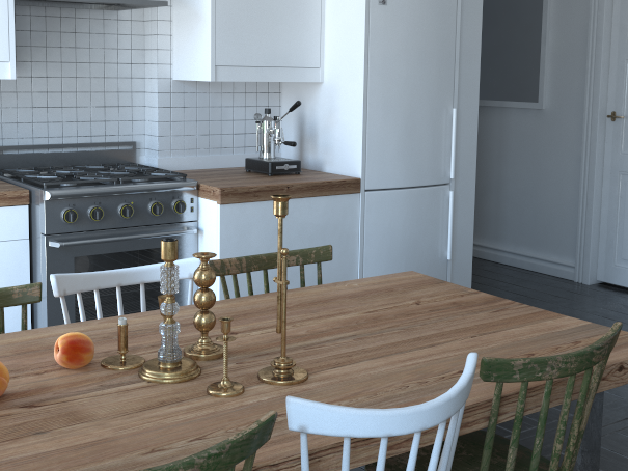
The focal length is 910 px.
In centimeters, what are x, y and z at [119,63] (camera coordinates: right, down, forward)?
(-96, -85, 447)

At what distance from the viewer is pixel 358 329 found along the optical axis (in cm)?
245

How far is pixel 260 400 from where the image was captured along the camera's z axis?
6.27 feet

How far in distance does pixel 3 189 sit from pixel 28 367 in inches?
74.2

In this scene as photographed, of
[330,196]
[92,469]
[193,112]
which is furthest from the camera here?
[193,112]

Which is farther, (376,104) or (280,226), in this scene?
(376,104)

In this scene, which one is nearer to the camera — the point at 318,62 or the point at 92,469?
the point at 92,469

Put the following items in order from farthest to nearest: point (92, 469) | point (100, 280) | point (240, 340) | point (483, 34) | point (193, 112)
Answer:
point (483, 34), point (193, 112), point (100, 280), point (240, 340), point (92, 469)

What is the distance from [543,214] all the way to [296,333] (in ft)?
14.2

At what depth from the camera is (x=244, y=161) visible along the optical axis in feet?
15.8

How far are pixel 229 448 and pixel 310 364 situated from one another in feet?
2.34

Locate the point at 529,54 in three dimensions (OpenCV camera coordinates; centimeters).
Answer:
(151, -126, 631)

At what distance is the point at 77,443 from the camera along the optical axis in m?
1.69

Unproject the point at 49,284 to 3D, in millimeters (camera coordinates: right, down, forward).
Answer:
(-1083, 200, 3760)

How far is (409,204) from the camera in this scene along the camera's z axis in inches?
180

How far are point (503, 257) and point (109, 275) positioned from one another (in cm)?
453

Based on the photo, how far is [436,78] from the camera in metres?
4.56

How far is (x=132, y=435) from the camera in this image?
5.67 feet

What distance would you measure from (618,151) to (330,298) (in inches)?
148

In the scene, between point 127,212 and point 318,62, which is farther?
point 318,62

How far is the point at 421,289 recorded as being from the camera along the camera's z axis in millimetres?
2883

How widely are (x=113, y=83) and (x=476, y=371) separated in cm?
292

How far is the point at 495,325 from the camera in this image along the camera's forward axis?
2.51 m
